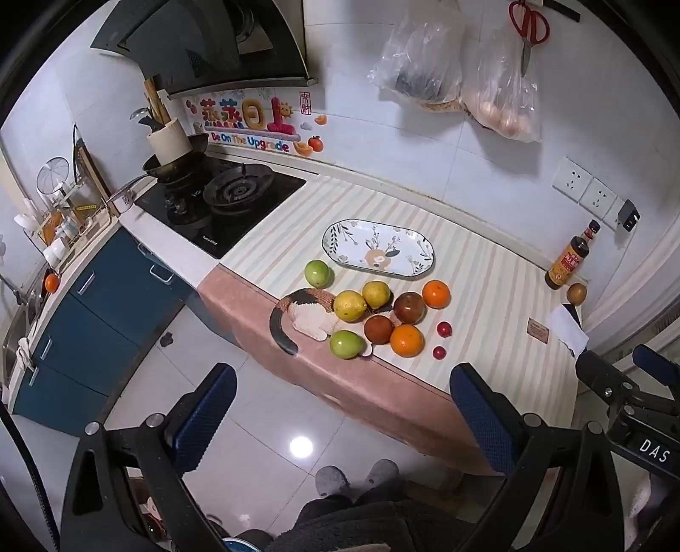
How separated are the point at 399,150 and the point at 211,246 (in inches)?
23.00

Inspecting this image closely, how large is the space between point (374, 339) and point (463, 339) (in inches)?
7.87

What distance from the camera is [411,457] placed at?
986mm

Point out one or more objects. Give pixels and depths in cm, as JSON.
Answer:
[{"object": "wall sticker", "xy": [250, 140], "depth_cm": 88.2}]

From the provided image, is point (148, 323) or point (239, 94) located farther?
point (148, 323)

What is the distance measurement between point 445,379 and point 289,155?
0.861 meters

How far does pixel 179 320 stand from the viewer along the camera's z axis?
1.374 metres

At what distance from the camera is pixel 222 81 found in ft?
1.910

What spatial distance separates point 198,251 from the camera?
65.4 cm

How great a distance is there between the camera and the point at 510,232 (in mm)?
620

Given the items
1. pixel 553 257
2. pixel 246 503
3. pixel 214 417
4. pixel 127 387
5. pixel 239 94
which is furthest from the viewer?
pixel 127 387

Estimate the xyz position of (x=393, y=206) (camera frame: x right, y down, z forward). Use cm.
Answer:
(15.3, -24.3, 73.8)

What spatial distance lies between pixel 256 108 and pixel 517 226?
3.049ft

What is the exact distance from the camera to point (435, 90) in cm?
38.6

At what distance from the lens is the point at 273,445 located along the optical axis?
3.338 ft

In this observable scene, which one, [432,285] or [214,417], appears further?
[432,285]

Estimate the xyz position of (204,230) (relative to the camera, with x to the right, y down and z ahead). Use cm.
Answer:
(-41.4, -17.6, 69.5)

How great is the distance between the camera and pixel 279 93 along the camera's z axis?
643 millimetres
